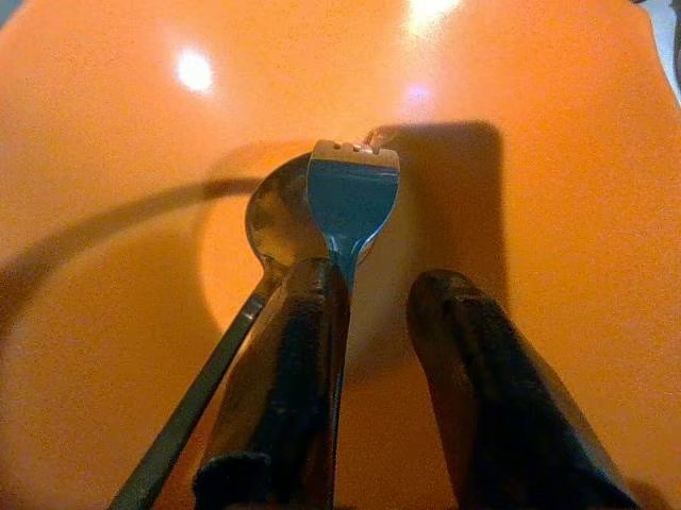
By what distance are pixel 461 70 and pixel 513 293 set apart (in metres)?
0.070

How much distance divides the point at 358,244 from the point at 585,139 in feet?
0.225

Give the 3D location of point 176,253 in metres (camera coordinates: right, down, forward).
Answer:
(-0.052, 0.001, 0.137)

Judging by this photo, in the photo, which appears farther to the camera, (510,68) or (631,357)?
(510,68)

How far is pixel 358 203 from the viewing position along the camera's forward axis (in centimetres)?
12.8

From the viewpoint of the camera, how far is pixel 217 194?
143 millimetres

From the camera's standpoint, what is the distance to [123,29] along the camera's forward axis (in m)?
0.125

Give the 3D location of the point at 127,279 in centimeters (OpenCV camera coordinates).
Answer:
(-6.2, 0.9, 12.8)

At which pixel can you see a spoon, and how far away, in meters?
(271, 228), 0.141 meters

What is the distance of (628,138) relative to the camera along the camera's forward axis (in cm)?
11.1

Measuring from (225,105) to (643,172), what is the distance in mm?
121

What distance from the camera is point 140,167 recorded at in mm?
132

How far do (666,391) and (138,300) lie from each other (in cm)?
13.4

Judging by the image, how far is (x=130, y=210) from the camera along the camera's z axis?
0.429 ft

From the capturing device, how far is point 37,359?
0.352ft

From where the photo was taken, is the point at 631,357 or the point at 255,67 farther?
the point at 255,67

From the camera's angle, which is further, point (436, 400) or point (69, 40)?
point (69, 40)

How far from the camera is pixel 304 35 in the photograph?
134 millimetres

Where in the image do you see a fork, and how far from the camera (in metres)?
(351, 196), 0.129 metres
